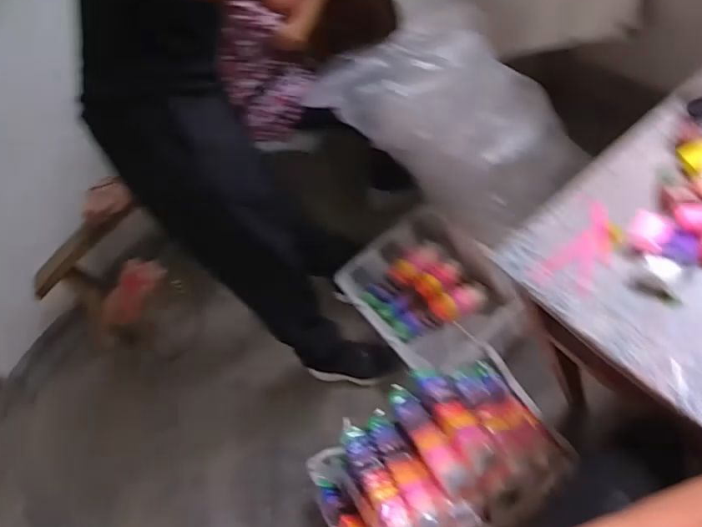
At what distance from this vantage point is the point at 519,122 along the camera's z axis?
3.838 feet

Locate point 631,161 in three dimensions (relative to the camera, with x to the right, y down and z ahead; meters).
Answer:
(0.422, -0.156, 0.689)

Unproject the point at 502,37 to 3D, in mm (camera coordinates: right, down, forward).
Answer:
(385, -617, 1267)

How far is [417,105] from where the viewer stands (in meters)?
1.148

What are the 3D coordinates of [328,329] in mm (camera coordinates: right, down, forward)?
(-66, 172, 1370)

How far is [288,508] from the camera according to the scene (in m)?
1.296

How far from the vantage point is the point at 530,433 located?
938mm

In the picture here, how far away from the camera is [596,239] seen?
629 mm

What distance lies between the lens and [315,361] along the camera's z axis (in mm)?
1321

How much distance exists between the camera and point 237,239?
3.809 ft

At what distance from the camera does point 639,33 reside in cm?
116.0

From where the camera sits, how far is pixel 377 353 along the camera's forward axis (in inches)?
56.83
